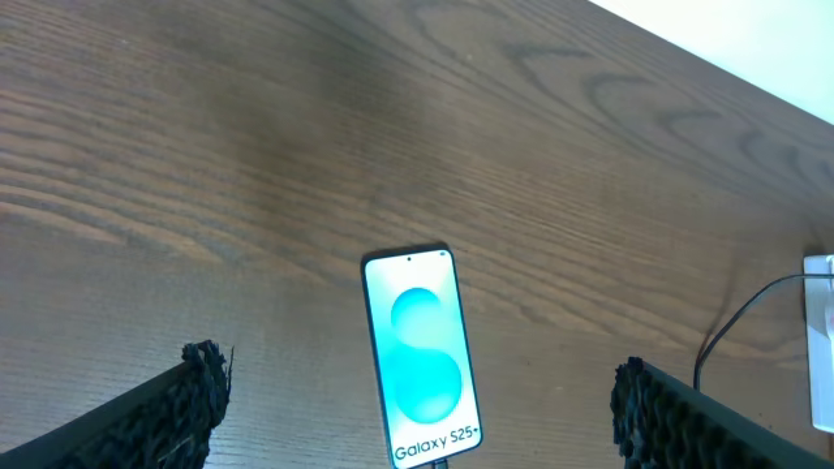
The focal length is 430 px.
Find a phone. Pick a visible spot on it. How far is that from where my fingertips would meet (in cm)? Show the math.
Where the fingertips would meet: at (416, 385), depth ~ 9.5 cm
Phone: at (409, 275), depth ~ 32.6 cm
Ahead = object depth - fingertip depth = 32.6 - 9.5 = 23.1 cm
Right of the fingertips ~ -0.7 cm
Down from the fingertips ~ -0.3 cm
Total distance = sqrt(ahead**2 + right**2 + down**2) = sqrt(23.1**2 + (-0.7)**2 + (-0.3)**2) = 23.1 cm
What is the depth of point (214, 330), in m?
0.28
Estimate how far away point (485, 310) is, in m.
0.35
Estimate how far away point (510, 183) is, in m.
0.38
